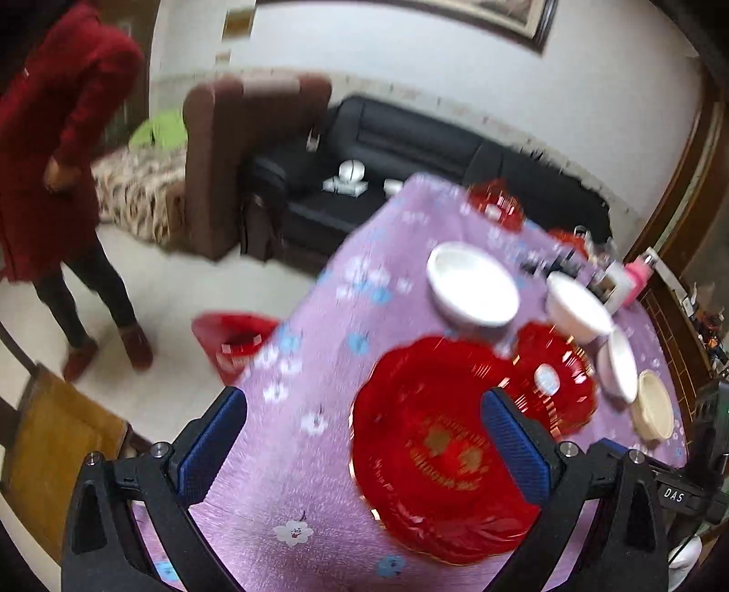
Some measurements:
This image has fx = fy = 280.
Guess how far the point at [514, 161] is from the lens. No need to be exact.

123 cm

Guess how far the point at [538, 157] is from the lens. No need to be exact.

127 cm

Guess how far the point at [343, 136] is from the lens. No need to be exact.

135 cm

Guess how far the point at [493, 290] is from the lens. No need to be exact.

36 cm

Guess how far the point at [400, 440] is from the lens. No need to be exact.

21 cm

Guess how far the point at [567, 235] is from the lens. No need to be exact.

103 cm

